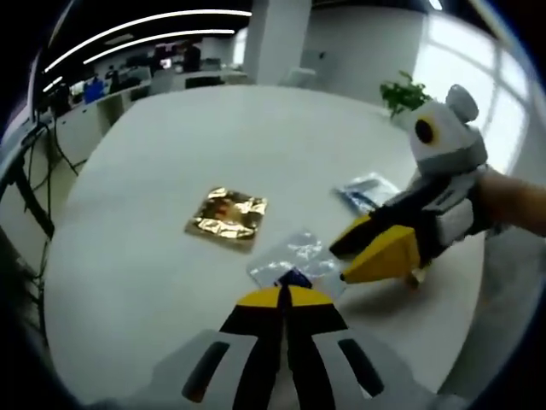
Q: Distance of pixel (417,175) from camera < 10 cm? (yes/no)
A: No
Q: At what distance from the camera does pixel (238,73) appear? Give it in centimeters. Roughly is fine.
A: 187
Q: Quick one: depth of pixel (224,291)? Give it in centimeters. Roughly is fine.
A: 12
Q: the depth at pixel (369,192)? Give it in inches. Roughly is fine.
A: 9
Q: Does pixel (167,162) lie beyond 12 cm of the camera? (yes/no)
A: Yes
